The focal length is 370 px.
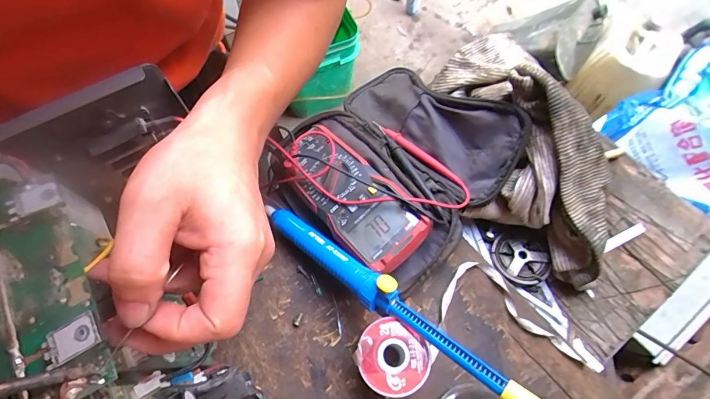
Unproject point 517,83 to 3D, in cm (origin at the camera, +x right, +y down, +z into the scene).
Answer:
(16.6, -11.9, 38.1)

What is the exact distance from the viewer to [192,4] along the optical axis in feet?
0.92

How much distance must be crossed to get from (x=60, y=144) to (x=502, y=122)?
40.8 centimetres

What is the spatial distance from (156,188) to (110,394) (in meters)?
0.12

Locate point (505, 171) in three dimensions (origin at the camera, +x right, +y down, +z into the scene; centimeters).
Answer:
(15.8, -2.9, 39.2)

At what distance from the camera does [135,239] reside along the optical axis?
16.9cm

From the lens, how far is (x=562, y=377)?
37.0cm

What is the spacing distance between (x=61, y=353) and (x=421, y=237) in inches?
11.59

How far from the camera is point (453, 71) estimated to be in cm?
45.5

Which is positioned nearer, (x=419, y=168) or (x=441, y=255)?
(x=441, y=255)

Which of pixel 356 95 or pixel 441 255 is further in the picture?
pixel 356 95

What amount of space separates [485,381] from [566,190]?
204mm

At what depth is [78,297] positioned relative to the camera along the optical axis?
0.617ft

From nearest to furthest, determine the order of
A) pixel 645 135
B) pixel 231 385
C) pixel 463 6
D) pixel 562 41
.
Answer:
pixel 231 385
pixel 645 135
pixel 562 41
pixel 463 6

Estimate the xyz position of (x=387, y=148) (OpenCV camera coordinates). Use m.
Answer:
(0.040, -0.063, 0.458)

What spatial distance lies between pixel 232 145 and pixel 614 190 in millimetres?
460

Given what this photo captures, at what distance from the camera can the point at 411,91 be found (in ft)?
1.61

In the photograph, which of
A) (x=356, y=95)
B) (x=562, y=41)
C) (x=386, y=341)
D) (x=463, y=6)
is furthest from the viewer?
(x=463, y=6)

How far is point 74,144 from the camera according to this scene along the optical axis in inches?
11.50

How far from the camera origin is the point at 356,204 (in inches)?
15.56

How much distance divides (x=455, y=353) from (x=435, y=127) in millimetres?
258

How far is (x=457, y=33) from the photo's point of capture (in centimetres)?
176.3

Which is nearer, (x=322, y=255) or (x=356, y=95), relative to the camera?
(x=322, y=255)
